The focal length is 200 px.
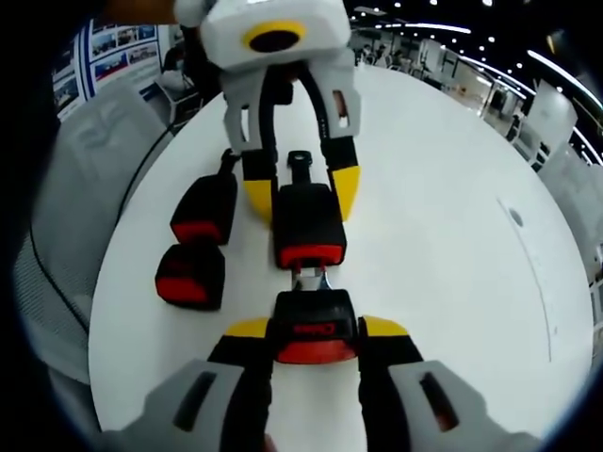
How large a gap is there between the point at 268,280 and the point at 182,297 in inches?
2.65

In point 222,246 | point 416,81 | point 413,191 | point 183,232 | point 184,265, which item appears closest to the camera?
point 184,265

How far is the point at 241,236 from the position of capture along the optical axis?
17.0 centimetres

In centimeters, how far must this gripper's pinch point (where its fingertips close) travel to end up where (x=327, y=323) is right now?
2.6

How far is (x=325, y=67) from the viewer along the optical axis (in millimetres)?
94

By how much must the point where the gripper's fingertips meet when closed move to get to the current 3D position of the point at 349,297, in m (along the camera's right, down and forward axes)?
(0.021, -0.020, -0.008)

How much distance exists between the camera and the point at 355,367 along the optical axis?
4.37 inches

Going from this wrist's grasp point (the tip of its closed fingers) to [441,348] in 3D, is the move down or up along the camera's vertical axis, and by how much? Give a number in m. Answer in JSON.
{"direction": "down", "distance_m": 0.034}

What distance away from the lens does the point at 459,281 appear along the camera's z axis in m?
0.15

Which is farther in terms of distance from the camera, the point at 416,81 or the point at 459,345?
the point at 416,81

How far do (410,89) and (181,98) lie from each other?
64.69 inches

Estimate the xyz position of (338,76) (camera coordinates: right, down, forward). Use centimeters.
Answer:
(1.9, -9.8, 9.9)

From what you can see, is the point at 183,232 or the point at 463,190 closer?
the point at 183,232

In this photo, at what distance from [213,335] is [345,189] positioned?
14.6 centimetres

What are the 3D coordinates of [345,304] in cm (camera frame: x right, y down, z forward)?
(2.2, 4.4, 11.2)

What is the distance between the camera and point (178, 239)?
0.466 ft

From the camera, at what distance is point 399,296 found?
14.2cm

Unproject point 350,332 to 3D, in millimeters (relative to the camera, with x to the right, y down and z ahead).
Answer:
(24, 58, 100)

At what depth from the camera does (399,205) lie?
0.20 meters

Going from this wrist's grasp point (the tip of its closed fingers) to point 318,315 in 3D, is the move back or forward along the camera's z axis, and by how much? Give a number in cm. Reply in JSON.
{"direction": "back", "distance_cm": 2.0}

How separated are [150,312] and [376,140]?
36.1 centimetres

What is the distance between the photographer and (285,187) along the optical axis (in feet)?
0.55

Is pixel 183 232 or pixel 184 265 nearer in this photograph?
pixel 184 265

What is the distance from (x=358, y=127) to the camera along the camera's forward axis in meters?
0.12

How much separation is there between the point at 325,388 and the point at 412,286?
0.10 m

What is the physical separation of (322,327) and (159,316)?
13.5cm

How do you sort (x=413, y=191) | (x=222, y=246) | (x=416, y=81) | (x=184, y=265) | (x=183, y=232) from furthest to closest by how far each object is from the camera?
1. (x=416, y=81)
2. (x=413, y=191)
3. (x=222, y=246)
4. (x=183, y=232)
5. (x=184, y=265)
